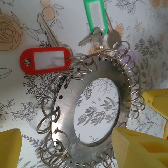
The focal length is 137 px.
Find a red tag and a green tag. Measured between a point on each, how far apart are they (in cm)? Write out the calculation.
Red tag: at (44, 60), depth ≈ 11.6 cm
Green tag: at (94, 14), depth ≈ 14.7 cm
Gap in the image plane ≈ 7.5 cm
Depth gap = 14.7 - 11.6 = 3.1 cm
Straight-line distance = sqrt(gap in the image plane^2 + depth gap^2) = sqrt(7.5^2 + 3.1^2) = 8.1 cm
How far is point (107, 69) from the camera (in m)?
0.170
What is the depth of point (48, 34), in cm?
11.9
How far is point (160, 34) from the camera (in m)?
0.251
